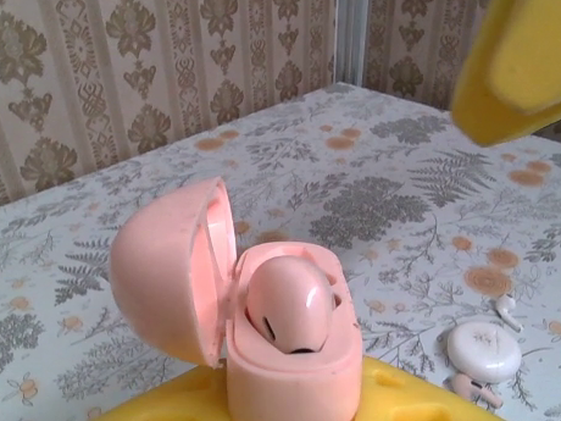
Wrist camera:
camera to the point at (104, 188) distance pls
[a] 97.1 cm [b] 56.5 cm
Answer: b
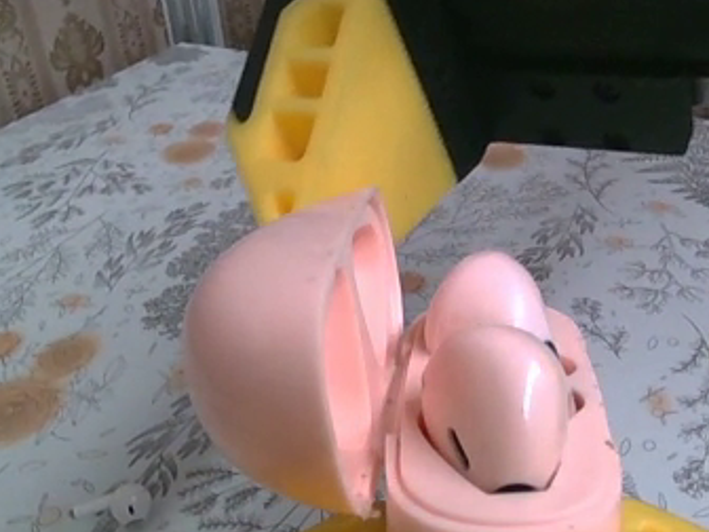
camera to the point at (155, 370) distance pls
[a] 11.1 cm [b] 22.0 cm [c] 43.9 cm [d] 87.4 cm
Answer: c
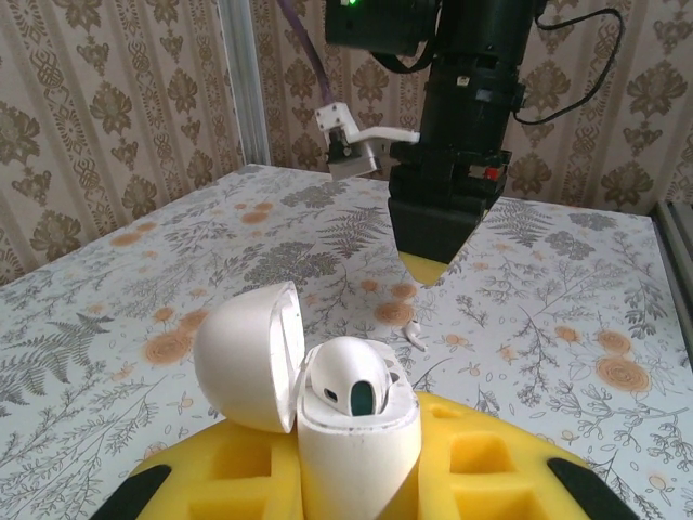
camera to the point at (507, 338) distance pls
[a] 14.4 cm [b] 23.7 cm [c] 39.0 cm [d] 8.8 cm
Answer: c
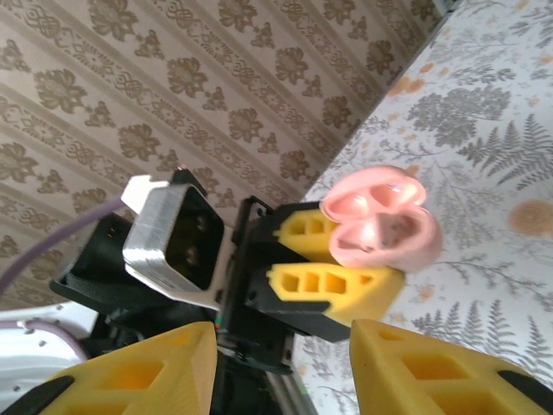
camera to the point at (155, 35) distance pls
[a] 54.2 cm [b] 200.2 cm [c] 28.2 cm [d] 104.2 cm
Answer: a
